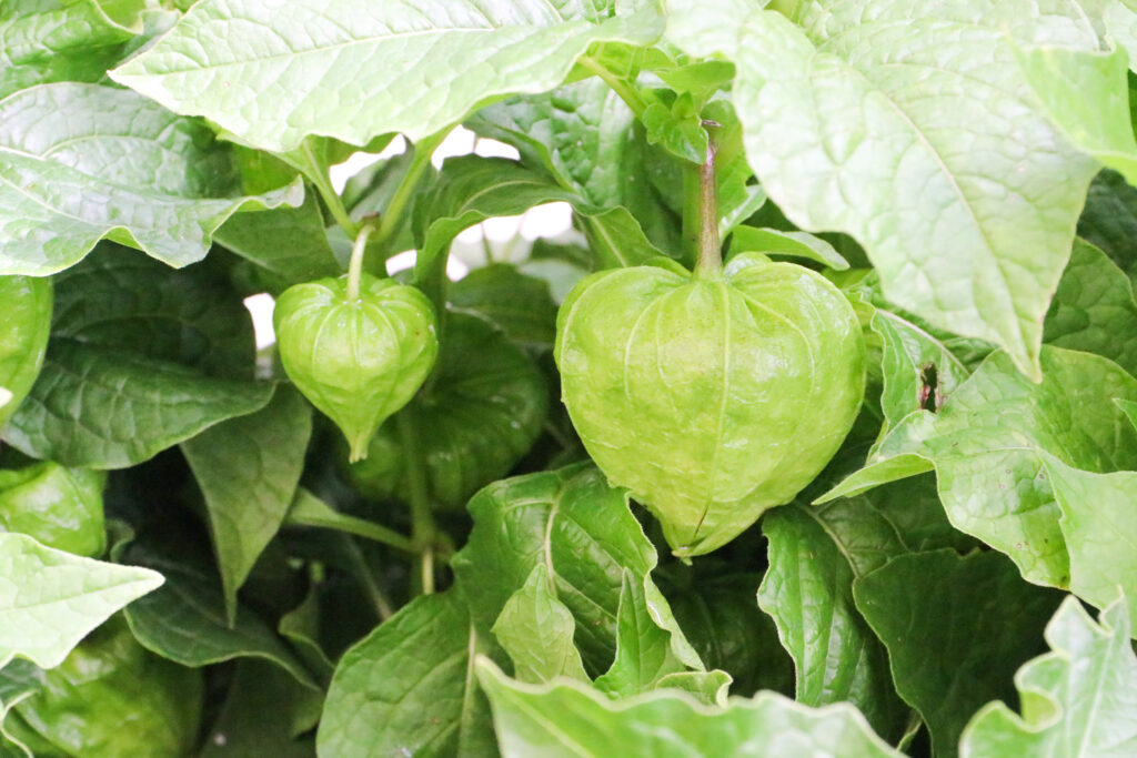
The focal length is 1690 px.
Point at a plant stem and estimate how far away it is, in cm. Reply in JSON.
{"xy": [418, 503], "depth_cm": 36.0}
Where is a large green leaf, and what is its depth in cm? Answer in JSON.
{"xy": [250, 481], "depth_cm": 34.4}
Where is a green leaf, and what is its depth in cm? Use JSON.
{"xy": [513, 196], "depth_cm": 31.7}
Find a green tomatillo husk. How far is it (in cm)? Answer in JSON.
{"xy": [710, 386], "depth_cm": 27.1}
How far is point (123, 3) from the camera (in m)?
0.327
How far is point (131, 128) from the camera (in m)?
0.326
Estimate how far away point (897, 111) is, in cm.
25.2
